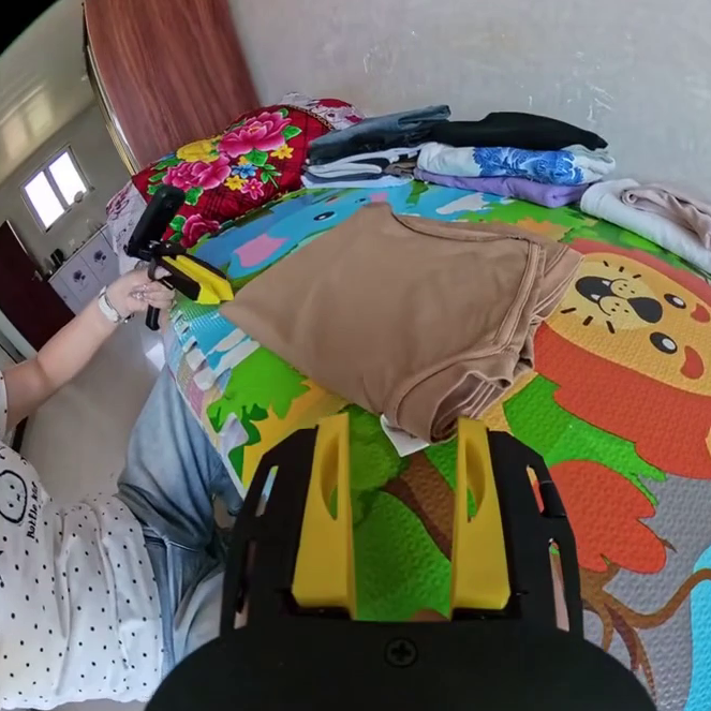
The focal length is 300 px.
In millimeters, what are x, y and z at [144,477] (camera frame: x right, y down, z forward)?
(-448, 222, 517)

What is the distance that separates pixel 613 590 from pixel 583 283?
34.7 centimetres

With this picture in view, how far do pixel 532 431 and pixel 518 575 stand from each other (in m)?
0.181

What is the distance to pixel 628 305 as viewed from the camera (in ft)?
0.880

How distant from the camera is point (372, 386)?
263mm

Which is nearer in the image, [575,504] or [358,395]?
[575,504]

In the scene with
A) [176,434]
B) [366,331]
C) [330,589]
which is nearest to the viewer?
[330,589]

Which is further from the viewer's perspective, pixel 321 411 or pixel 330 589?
pixel 321 411

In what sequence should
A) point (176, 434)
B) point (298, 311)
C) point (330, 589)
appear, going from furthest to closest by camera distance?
point (176, 434) > point (298, 311) > point (330, 589)

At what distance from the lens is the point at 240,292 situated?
19.67 inches

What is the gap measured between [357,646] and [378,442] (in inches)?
7.95

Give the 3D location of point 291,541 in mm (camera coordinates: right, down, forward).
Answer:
(-18, 45, 66)

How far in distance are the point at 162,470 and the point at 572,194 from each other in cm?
104.0

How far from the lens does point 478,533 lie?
6.1 centimetres

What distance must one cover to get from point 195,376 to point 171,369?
22.4 cm

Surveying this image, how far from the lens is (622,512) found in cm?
13.3

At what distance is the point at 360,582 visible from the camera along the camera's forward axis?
0.161 metres

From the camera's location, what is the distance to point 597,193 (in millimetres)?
434

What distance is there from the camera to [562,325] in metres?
0.271

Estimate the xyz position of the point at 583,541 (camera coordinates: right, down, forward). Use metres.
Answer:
(0.145, 0.113, 0.131)

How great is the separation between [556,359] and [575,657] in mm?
268

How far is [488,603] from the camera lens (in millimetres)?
45

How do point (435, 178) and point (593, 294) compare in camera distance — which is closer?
point (593, 294)
